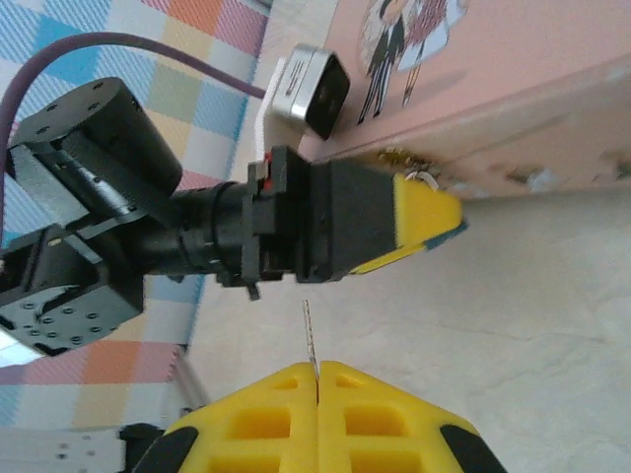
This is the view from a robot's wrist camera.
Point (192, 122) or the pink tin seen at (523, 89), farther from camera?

point (192, 122)

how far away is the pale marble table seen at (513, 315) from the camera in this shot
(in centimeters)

23.7 centimetres

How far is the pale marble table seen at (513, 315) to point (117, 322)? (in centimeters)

24.6 centimetres

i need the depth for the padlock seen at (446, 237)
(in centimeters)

19.9 centimetres

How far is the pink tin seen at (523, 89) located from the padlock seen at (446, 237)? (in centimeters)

8.1 centimetres

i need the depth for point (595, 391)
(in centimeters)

19.5 centimetres

